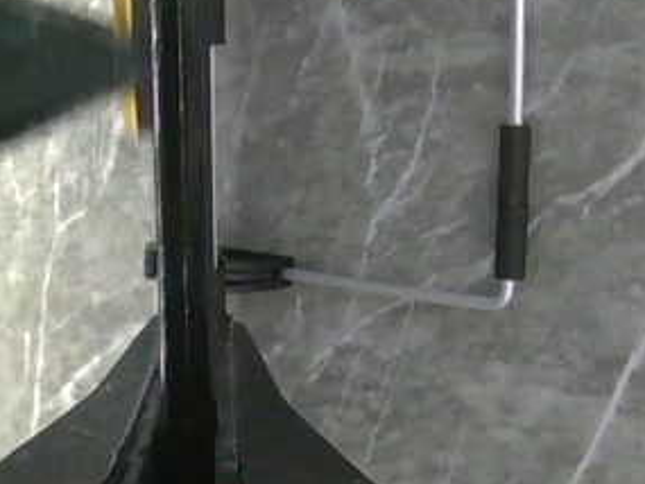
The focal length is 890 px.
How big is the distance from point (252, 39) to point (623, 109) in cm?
15.6

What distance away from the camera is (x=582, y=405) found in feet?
1.028

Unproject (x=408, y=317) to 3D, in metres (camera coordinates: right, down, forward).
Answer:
(0.032, 0.029, 0.350)

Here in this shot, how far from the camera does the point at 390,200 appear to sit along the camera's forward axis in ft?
1.138

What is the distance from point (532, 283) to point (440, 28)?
0.097 meters

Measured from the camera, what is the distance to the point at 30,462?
0.084 meters

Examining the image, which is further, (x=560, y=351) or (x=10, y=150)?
(x=10, y=150)

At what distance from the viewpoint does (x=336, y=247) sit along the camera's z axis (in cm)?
36.5

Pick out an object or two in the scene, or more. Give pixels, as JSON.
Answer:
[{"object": "wire stand", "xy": [514, 193]}]

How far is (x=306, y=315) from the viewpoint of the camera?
1.243 feet

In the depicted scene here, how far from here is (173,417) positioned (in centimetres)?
9.9

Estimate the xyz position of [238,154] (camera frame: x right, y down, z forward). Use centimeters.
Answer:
(-3.7, -3.8, 38.8)

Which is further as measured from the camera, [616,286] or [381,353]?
[381,353]

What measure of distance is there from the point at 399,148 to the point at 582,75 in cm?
7.3

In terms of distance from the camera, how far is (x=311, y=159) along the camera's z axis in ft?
1.200

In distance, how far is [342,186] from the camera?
14.10 inches

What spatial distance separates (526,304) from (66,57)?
19.0cm
